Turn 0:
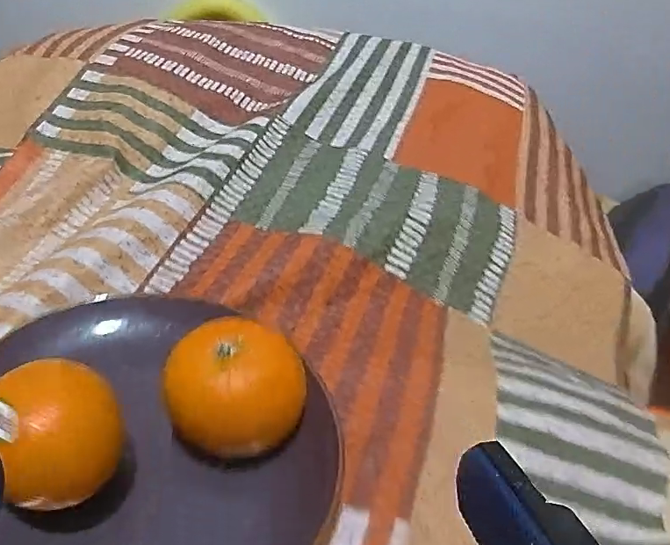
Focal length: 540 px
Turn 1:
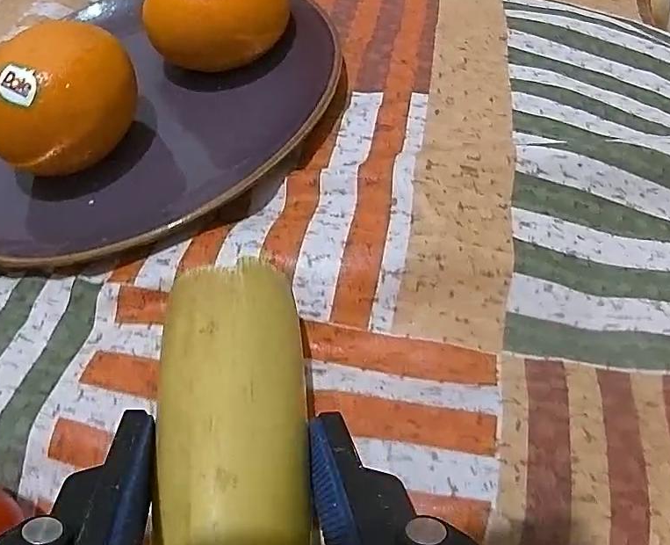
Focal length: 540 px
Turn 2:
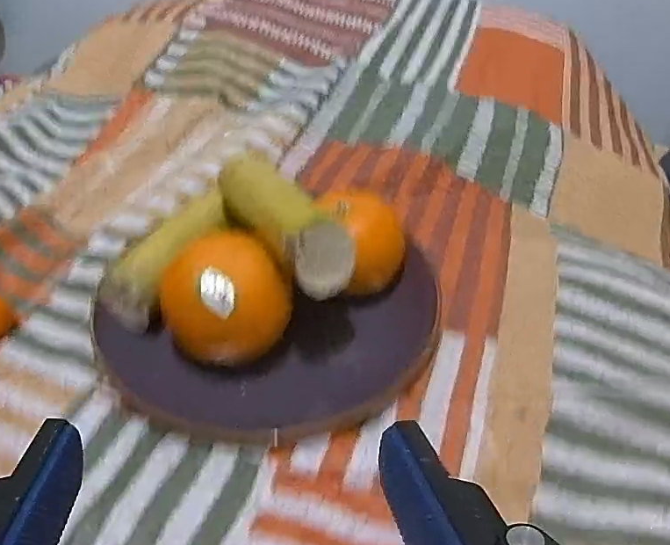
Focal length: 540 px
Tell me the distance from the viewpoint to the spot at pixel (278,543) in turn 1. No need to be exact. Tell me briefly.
Looks like 0.09 meters.
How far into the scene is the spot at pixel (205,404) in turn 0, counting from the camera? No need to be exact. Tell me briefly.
Approximately 0.22 meters.
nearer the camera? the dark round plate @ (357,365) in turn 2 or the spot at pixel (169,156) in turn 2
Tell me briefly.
The dark round plate @ (357,365) in turn 2, I think.
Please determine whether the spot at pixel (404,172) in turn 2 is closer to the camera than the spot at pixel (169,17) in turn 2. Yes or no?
Yes
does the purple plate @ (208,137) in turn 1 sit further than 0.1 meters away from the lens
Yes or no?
Yes
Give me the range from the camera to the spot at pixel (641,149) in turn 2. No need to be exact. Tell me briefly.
That's 0.51 meters.
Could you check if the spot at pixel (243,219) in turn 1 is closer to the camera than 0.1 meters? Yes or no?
No
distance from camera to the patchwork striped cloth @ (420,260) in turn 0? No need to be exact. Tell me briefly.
About 0.38 meters from the camera.
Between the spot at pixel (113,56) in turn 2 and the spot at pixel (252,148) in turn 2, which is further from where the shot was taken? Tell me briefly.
The spot at pixel (113,56) in turn 2.
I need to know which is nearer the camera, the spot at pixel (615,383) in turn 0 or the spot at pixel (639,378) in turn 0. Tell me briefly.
The spot at pixel (615,383) in turn 0 is closer.
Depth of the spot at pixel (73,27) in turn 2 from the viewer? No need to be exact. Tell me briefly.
The spot at pixel (73,27) in turn 2 sits about 1.33 meters away.
